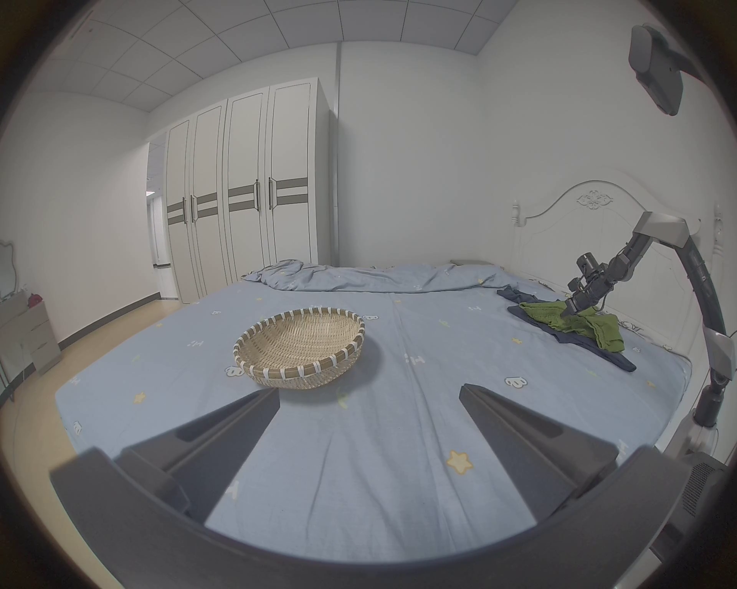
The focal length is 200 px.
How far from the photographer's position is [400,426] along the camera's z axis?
27.0cm

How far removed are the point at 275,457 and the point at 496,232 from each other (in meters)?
2.077

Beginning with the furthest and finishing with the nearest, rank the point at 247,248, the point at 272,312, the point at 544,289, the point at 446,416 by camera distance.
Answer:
the point at 247,248, the point at 544,289, the point at 272,312, the point at 446,416

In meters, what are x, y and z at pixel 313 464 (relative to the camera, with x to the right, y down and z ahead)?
(-0.073, 0.224, 0.203)

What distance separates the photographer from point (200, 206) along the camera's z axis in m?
1.283

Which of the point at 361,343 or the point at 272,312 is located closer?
the point at 361,343

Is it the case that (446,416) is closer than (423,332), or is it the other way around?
(446,416)

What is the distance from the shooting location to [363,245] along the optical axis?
6.266ft

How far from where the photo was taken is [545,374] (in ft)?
1.103

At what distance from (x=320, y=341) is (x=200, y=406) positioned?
1.000 ft

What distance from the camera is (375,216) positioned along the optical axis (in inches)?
71.56

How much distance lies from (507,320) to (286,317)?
0.716m

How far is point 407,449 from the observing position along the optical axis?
0.230m

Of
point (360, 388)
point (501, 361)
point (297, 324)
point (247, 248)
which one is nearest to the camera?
point (360, 388)

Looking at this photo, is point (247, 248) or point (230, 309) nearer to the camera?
point (230, 309)

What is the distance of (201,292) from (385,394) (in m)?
1.997

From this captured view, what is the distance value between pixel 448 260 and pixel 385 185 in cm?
97.0

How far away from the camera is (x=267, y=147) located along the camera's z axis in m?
1.164

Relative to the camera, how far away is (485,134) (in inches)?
59.18

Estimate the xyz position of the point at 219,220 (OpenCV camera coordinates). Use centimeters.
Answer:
(-122.4, -60.4, 132.8)

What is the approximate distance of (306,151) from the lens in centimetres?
118.7

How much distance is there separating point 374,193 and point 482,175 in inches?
44.47

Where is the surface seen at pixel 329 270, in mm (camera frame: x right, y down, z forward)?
(-220, -135, 1103)
